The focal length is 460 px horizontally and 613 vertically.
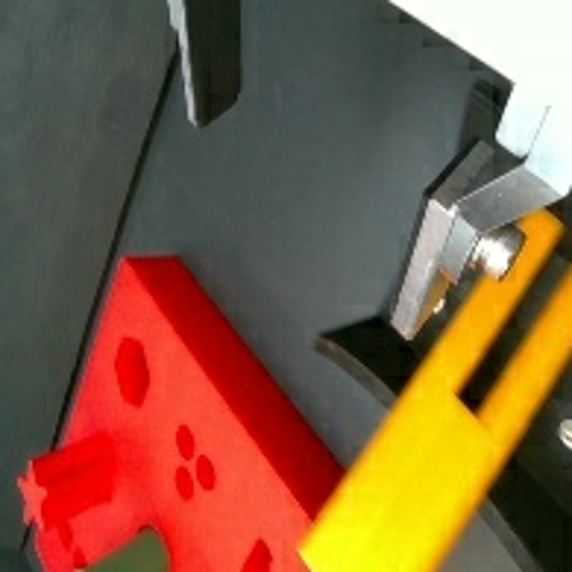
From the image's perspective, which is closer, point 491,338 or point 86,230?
point 491,338

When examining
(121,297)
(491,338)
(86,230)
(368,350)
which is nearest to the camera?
(491,338)

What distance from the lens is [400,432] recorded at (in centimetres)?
18.2

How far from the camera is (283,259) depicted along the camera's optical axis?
0.979 feet

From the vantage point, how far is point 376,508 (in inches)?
6.87

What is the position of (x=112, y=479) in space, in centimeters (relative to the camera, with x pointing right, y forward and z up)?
(-12.4, 32.4, -10.4)

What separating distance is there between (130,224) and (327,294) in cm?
18.7

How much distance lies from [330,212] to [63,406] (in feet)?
1.045

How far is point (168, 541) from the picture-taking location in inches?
11.63

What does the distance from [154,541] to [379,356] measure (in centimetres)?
18.1

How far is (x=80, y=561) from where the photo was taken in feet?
1.179

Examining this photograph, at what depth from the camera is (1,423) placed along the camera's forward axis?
43.1cm

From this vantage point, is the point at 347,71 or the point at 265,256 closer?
the point at 347,71

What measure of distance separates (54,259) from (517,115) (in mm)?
372

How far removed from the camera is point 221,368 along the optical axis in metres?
0.284

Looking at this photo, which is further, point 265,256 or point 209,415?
point 265,256

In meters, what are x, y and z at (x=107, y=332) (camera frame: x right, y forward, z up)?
(-0.127, 0.322, -0.025)

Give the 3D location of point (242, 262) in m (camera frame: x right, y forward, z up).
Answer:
(-0.030, 0.317, 0.012)

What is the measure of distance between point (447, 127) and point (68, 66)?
26.1cm

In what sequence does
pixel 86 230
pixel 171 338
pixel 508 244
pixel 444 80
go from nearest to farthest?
1. pixel 508 244
2. pixel 444 80
3. pixel 171 338
4. pixel 86 230

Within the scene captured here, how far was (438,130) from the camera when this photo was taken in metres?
0.243

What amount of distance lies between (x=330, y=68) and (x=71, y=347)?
0.296 meters

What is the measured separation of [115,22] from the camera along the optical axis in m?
0.319
